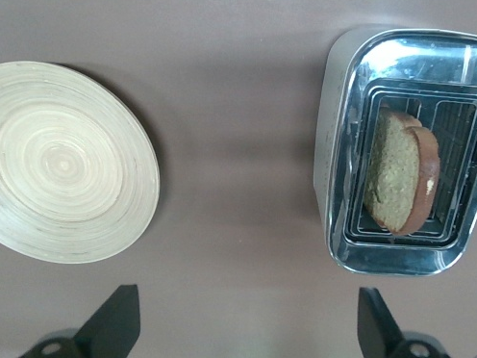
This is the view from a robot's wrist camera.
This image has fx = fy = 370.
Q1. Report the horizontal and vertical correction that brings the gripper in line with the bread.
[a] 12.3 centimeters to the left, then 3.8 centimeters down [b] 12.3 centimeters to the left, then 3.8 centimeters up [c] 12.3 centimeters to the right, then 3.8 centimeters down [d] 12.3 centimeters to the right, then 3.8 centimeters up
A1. d

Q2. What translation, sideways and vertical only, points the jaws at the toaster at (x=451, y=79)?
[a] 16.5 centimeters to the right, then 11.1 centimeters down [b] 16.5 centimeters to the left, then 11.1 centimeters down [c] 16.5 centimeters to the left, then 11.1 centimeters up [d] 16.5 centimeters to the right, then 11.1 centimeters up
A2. d

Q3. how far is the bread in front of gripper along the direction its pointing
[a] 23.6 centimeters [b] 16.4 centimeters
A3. b

